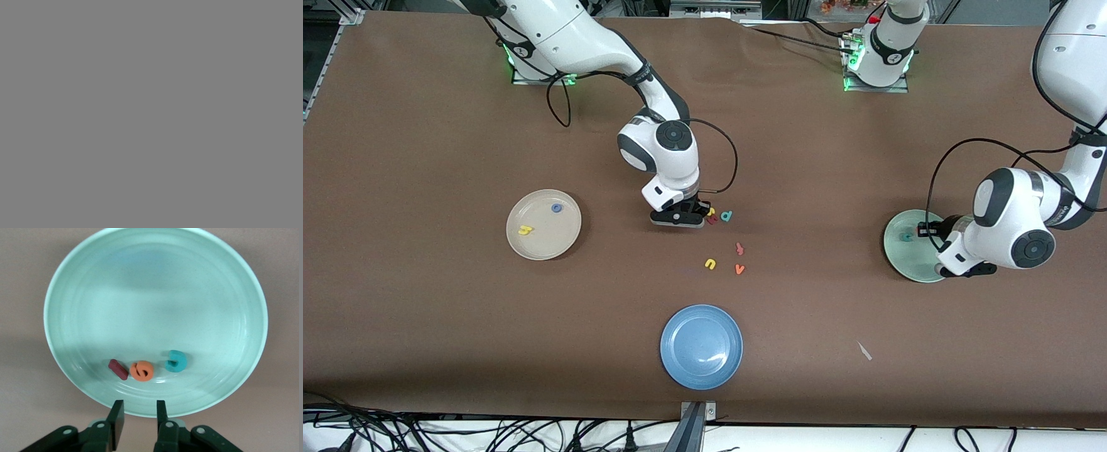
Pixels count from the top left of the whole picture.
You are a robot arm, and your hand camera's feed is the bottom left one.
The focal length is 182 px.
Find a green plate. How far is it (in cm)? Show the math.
Pixel: (233, 288)
Opposite edges: (44, 322), (267, 322)
Size in the image = 267 - 44 = 223 px
Actual size ≈ 19.3 cm
Depth = focal length * actual size / size in the image = 182 * 19.3 / 223 = 15.8 cm
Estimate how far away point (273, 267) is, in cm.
14.9
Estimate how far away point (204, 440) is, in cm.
9.9
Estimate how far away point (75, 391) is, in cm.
24.0
